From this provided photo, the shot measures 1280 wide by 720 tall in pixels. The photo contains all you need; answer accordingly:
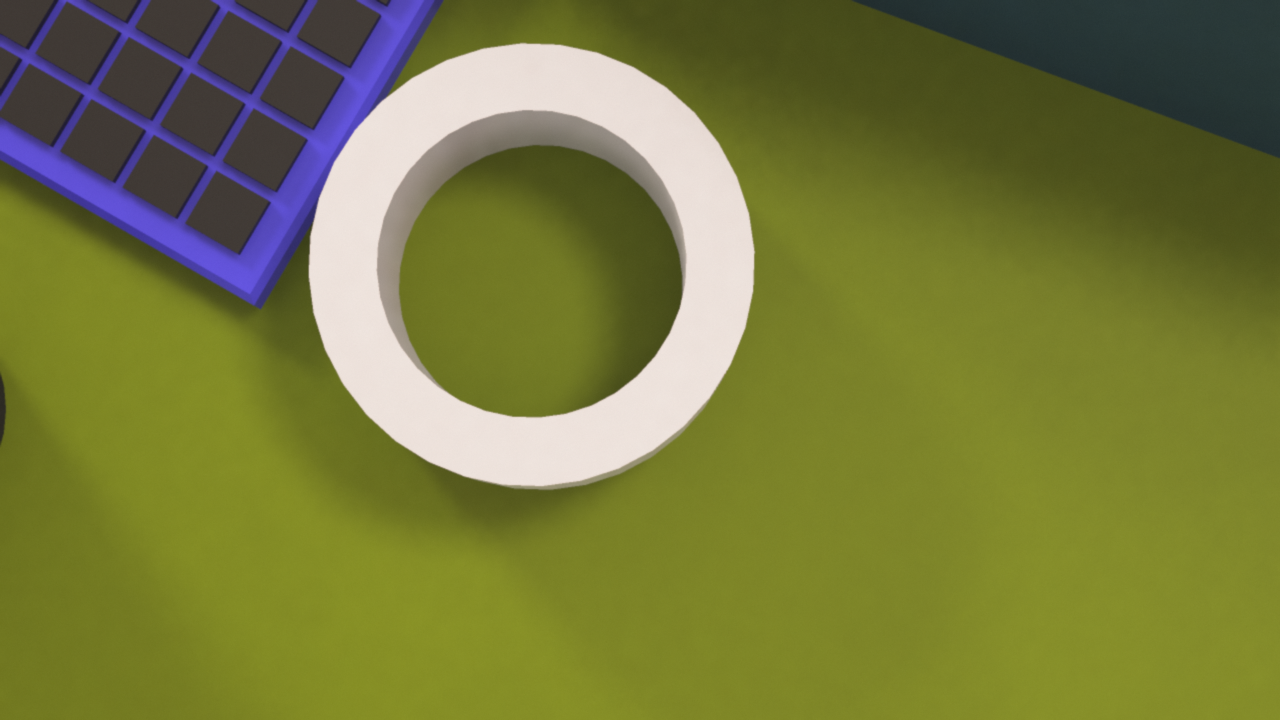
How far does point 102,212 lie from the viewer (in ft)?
1.828

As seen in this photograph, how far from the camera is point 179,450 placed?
0.566 m

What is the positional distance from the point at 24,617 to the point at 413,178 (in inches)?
6.20

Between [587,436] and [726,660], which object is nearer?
[587,436]

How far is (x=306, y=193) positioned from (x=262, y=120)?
0.022m

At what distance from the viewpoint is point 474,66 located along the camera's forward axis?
20.67 inches

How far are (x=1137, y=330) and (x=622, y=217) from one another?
0.462ft

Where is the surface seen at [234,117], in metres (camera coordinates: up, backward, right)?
(0.063, -0.555, -0.106)

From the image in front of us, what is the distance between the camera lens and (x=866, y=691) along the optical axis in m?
0.560

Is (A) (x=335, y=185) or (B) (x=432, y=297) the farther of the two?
(B) (x=432, y=297)

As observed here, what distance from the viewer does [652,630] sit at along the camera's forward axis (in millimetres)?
562

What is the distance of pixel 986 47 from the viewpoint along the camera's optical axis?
1.875 ft

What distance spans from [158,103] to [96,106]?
0.053 ft

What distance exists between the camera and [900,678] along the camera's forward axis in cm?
56.1

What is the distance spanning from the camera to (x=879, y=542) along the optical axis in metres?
0.564

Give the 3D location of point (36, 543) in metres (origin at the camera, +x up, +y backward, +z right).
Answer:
(-0.049, -0.564, -0.160)

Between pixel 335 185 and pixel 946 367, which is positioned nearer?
pixel 335 185

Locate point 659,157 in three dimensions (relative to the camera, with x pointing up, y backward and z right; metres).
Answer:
(0.050, -0.523, 0.005)

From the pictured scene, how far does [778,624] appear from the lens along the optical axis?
0.562 m

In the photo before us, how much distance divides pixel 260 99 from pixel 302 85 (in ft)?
0.040

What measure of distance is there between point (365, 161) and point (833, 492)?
0.151 metres
